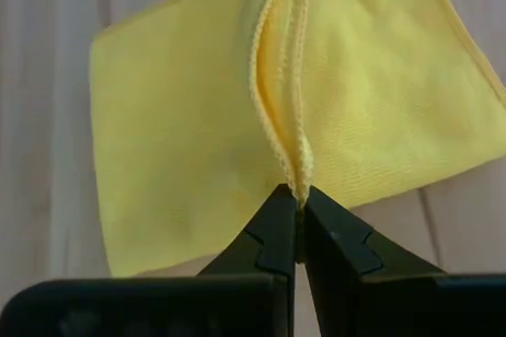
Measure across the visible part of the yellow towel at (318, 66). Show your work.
Actual size: about 22.5 cm
Endpoints: (94, 139), (459, 21)
Size in pixels = sqrt((459 - 94)^2 + (139 - 21)^2) = 384 px
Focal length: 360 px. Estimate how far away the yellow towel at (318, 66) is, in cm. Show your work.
Distance from the camera = focal length * actual size / size in pixels = 360 * 22.5 / 384 = 21.1 cm
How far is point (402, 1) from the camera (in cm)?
20.6
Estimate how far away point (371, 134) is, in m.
0.186
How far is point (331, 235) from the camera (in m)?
0.074
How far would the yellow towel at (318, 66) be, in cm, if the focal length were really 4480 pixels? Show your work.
Distance from the camera = focal length * actual size / size in pixels = 4480 * 22.5 / 384 = 262.5 cm
